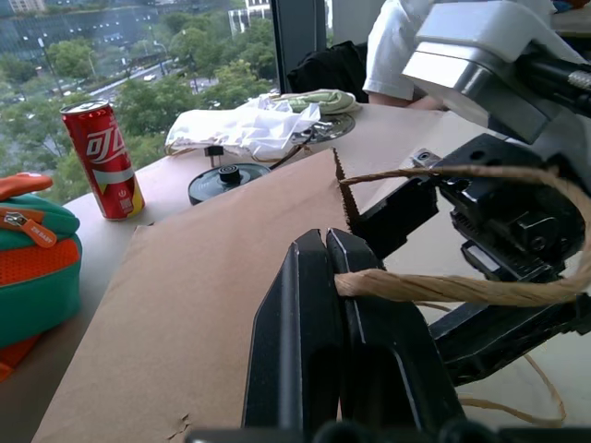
the surface at [199, 172] vs the surface at [162, 396] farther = The surface at [199, 172]
distance from camera to the surface at [81, 304] = 13 inches
the surface at [106, 341] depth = 6 inches
the surface at [91, 341] depth (from camera) = 6 inches
depth to the surface at [122, 341] = 6 inches
